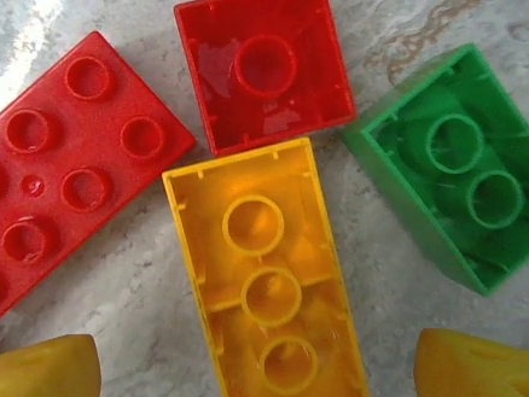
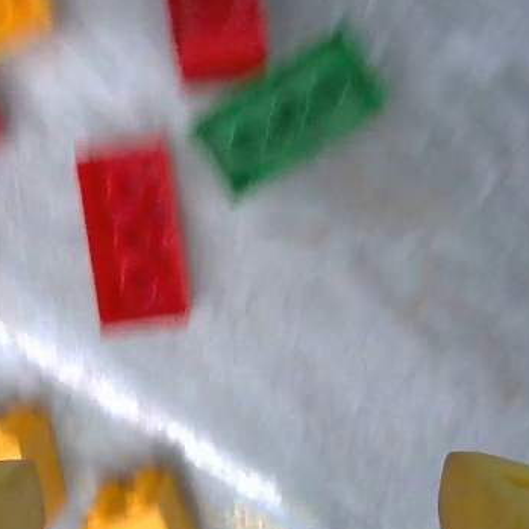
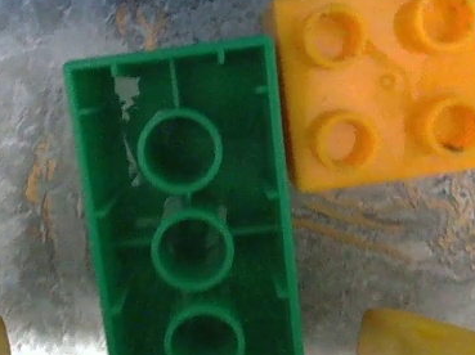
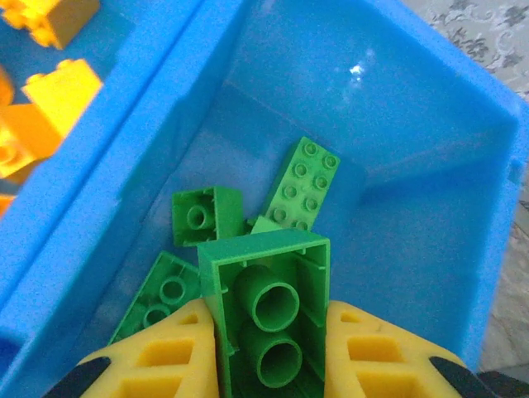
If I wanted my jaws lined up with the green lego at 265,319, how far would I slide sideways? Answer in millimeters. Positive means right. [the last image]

-1

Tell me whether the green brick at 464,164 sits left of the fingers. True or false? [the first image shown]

false

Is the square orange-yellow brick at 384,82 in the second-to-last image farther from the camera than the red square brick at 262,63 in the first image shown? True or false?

false

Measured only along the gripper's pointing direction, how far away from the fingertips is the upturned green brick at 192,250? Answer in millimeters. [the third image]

7

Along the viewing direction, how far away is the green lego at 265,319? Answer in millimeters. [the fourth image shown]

85

